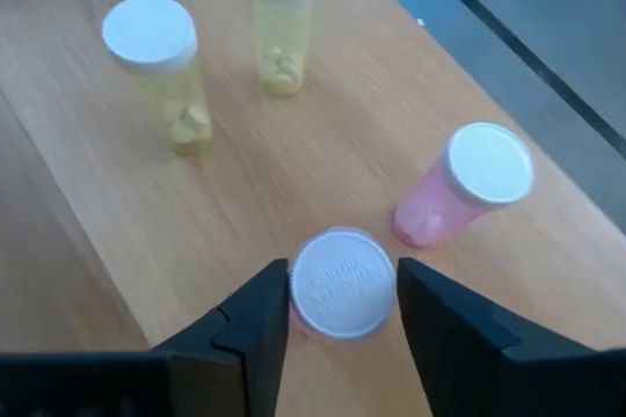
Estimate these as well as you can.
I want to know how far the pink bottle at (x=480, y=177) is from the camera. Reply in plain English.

Roughly 105 mm.

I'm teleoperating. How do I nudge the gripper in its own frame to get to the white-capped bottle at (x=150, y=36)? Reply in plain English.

The move is 59 mm left, 65 mm up and 27 mm forward.

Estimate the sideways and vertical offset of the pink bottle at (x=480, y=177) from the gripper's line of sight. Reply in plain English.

37 mm right and 27 mm up, then it's aligned.

